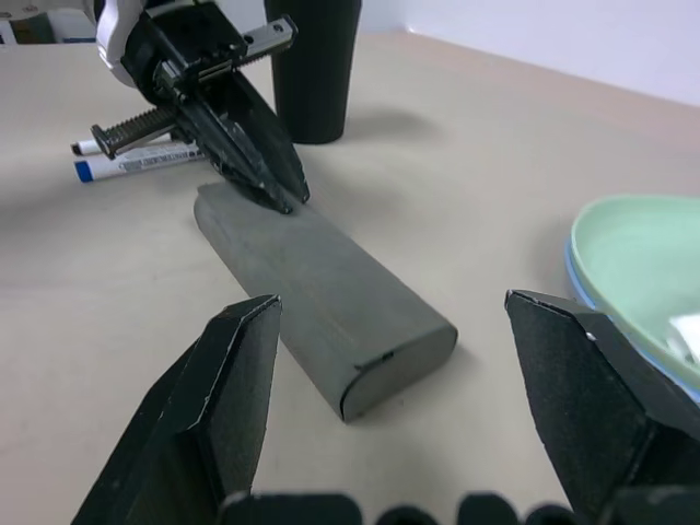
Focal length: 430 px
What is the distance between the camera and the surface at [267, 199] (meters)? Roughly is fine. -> 0.22 metres
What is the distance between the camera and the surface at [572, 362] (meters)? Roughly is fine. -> 0.08 metres
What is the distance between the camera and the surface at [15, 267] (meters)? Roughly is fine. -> 0.21 metres
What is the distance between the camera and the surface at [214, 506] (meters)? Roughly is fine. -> 0.07 metres
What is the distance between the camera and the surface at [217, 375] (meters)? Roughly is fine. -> 0.07 metres
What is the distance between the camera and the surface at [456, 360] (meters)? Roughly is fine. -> 0.19 metres
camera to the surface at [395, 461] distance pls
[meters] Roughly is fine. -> 0.15 metres
